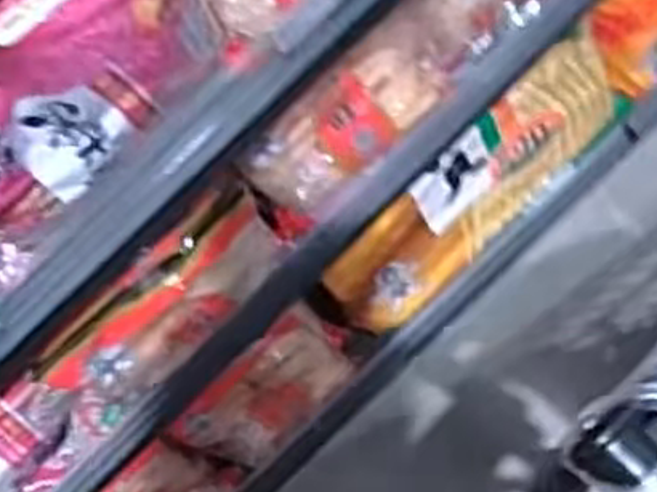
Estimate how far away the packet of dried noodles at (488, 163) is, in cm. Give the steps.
Edge pixels: (343, 319), (603, 65)
True size ≈ 39.4 cm
Size in the image = √((603 - 343)² + (319 - 65)²) = 363 px
Focal length ≈ 1130 px
Distance from the camera = focal length · true size / size in the image = 1130 · 39.4 / 363 = 122.7 cm
